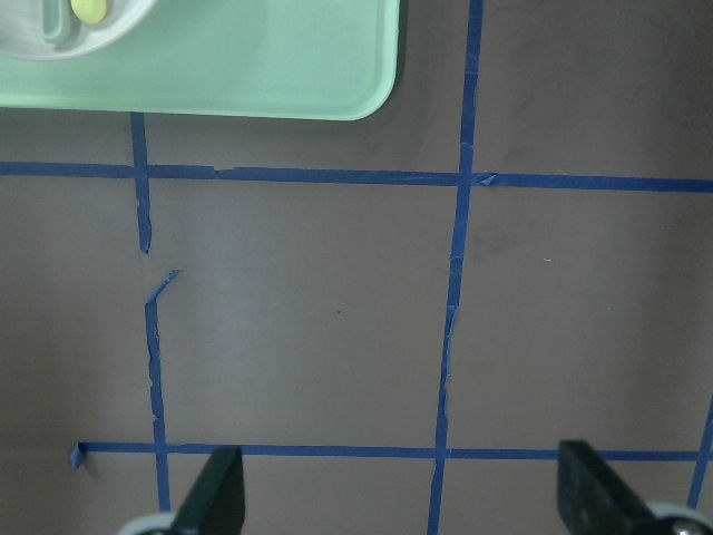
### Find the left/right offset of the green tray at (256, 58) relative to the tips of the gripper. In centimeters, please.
I'd say 8.7 centimeters left.

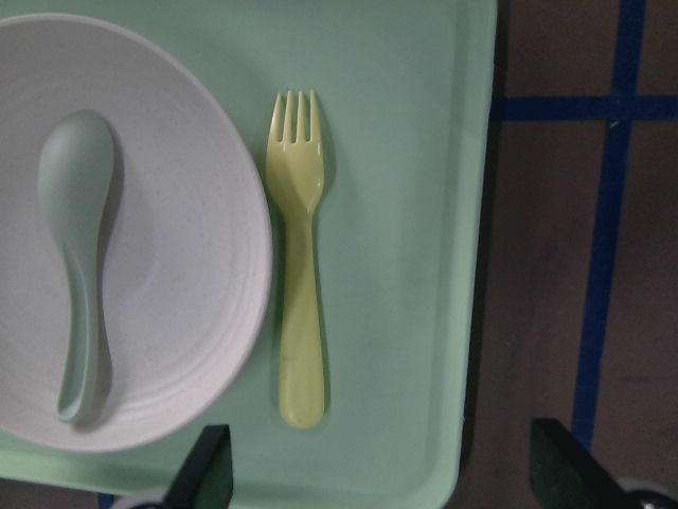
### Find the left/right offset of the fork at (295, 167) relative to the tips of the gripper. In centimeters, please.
I'd say 3.2 centimeters left.

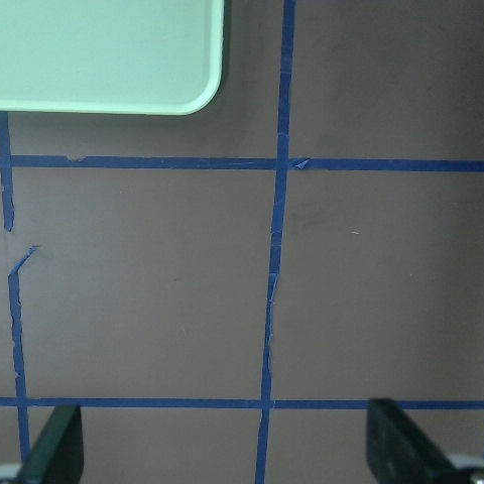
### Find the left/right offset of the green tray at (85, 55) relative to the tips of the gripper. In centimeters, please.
I'd say 9.9 centimeters left.

